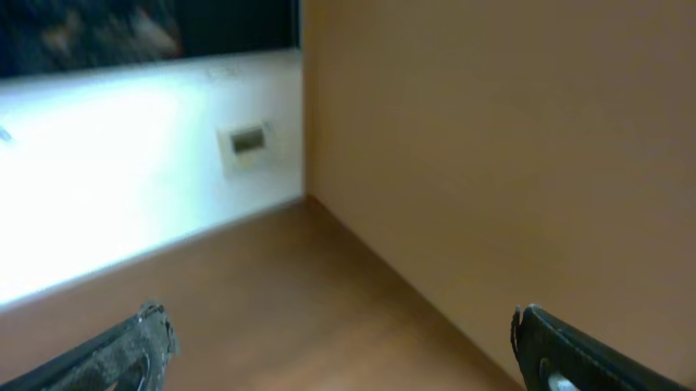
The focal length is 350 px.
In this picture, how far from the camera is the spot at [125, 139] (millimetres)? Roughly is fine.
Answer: 673
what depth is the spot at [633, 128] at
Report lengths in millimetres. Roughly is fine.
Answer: 379
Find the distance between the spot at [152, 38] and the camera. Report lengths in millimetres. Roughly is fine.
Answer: 703
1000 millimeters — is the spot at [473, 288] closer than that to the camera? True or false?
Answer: True.
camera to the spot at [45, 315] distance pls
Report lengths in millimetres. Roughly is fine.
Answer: 677
